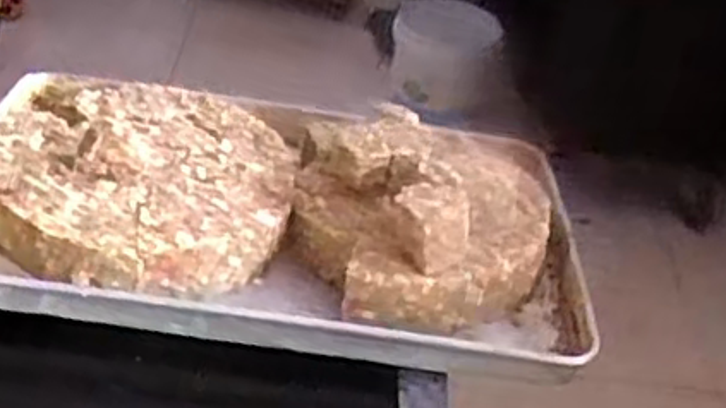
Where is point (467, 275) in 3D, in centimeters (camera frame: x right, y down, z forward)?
(9.4, 6.4, 95.4)

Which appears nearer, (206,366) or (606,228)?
(206,366)

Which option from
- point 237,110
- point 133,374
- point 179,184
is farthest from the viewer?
point 237,110

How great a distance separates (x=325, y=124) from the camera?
116.0 centimetres

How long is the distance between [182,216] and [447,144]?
31.2 centimetres

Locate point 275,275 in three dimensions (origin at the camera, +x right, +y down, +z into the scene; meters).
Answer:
(-0.084, 0.068, 1.001)

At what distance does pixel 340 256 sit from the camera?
0.996 meters

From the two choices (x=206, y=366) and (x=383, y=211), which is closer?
(x=206, y=366)

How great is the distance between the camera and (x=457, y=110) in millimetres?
2749

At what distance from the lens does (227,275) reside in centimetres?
95.4

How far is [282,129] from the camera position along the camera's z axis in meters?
1.198

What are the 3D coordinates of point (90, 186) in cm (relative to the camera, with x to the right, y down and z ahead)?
(-25.7, -1.7, 97.3)

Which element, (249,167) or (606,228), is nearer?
(249,167)

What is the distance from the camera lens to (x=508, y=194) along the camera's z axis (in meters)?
1.022

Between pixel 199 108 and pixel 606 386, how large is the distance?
3.698 ft

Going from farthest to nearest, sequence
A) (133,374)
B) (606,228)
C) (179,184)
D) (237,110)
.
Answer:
1. (606,228)
2. (237,110)
3. (179,184)
4. (133,374)

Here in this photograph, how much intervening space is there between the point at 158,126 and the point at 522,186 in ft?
1.271

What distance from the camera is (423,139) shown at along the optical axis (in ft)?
3.472

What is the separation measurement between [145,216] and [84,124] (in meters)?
0.179

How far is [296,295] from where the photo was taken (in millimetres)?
994

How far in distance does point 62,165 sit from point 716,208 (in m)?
1.832

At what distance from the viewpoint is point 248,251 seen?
0.967 m

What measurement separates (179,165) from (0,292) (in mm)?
243
